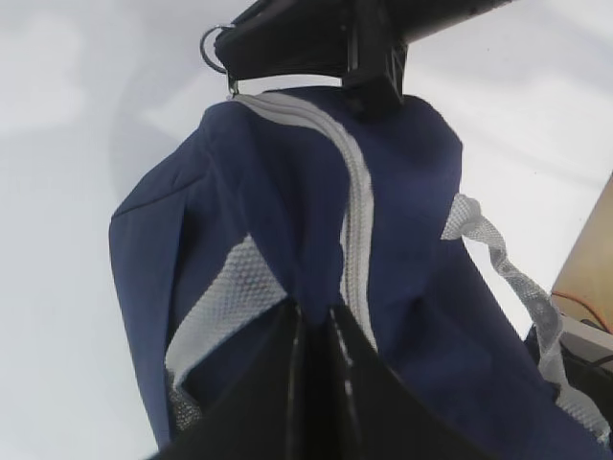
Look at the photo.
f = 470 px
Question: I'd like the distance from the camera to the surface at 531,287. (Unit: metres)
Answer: 0.361 m

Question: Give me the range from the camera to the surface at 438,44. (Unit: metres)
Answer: 0.421 m

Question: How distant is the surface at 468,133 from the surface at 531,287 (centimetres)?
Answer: 13.7 cm

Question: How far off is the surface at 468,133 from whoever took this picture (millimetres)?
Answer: 408 mm

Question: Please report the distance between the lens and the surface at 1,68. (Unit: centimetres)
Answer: 37.9 cm

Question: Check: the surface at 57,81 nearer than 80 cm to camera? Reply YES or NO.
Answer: YES

